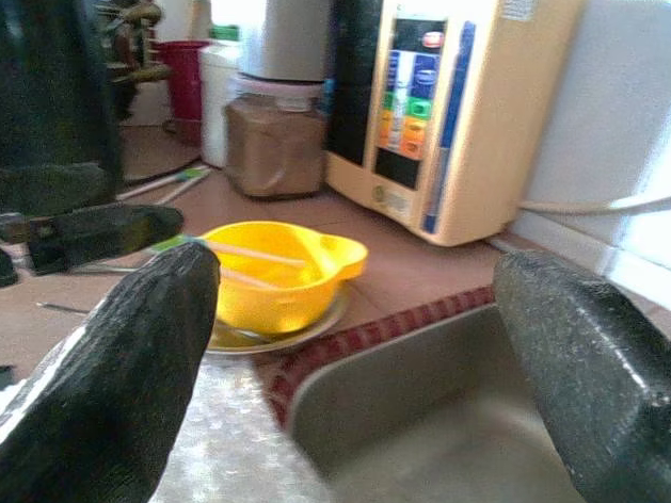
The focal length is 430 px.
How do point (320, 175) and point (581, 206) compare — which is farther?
point (320, 175)

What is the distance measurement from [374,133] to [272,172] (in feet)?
0.454

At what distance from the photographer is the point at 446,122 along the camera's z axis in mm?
399

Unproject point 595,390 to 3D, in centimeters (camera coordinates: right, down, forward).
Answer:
(4.1, 2.2, 6.6)

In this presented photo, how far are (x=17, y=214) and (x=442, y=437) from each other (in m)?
0.411

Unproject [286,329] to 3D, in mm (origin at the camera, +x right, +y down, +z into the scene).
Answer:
(-35, 54, 295)

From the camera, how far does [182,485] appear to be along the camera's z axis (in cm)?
18.0

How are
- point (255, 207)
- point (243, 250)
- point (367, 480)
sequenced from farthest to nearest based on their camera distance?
1. point (255, 207)
2. point (367, 480)
3. point (243, 250)

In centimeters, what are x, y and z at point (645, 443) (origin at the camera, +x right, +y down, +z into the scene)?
(4.2, 2.6, 5.8)

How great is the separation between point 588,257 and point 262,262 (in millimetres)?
364

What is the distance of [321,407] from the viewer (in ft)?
1.064

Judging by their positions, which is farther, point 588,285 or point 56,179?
point 56,179

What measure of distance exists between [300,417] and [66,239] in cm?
18.7

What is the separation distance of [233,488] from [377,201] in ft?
1.207

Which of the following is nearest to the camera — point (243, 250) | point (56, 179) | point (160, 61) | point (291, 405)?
point (56, 179)

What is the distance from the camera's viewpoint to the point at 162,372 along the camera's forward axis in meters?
0.069

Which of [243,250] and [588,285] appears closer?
[588,285]

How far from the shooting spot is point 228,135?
560mm

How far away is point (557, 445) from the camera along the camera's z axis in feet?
0.254

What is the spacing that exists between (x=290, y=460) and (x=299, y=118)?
0.412 metres

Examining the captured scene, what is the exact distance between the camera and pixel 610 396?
0.207ft

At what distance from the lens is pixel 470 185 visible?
0.421 meters

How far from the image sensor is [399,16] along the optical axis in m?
0.420
